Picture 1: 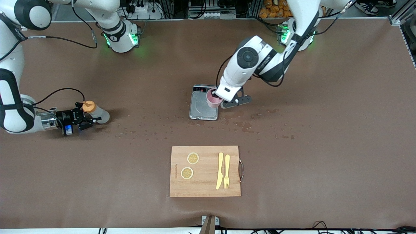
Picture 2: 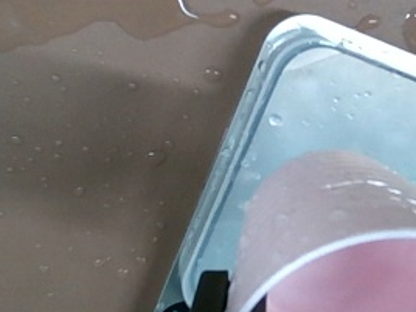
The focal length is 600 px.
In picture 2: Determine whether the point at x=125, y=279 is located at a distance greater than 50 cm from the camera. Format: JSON {"estimate": false}
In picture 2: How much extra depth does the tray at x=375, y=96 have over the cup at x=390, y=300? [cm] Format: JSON {"estimate_cm": 6.0}
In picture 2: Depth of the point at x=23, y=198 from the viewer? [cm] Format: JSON {"estimate_cm": 31.0}
